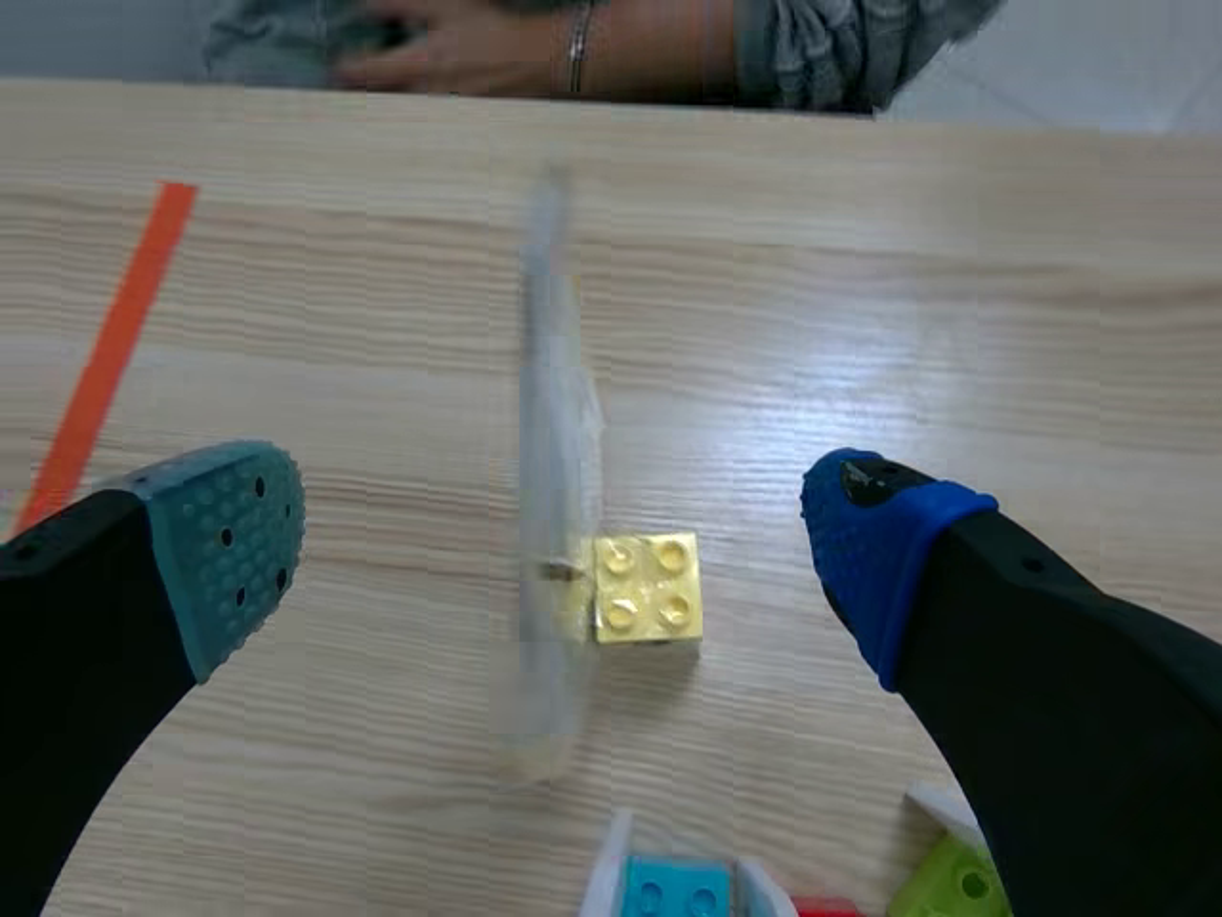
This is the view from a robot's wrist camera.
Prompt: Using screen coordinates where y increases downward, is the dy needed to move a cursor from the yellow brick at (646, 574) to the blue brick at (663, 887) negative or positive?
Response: Positive.

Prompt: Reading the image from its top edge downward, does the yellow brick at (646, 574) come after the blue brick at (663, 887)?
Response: No.

